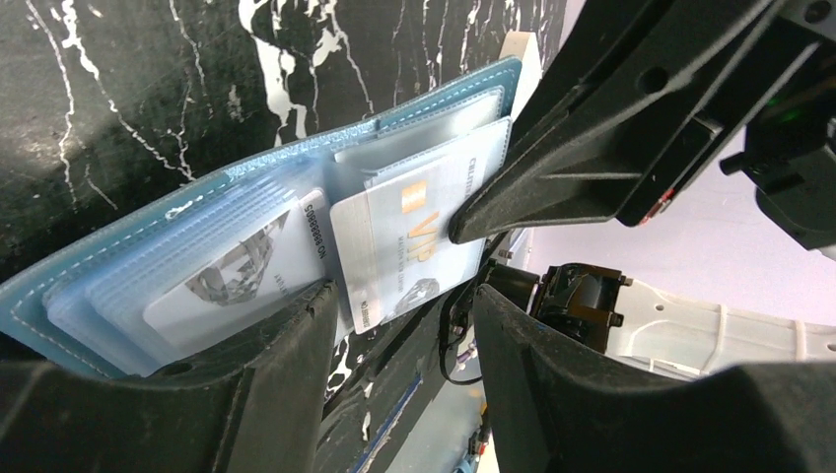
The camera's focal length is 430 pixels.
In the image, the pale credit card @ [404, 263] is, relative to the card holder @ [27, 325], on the right.
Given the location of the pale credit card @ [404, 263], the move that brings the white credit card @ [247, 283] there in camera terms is 4.4 cm to the right, 0.4 cm up and 3.6 cm forward.
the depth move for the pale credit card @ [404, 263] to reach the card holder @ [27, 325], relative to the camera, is closer
